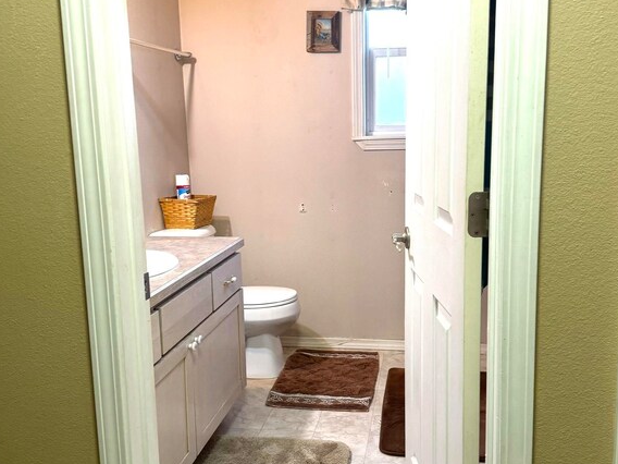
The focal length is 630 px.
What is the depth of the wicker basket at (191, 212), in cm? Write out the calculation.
Endpoints: (160, 212), (214, 212)
Physical size ≈ 27.5 cm
Size in pixels = 214 − 160 = 54 px
Depth = focal length × physical size ÷ size in pixels = 630 × 27.5 ÷ 54 = 320.8 cm
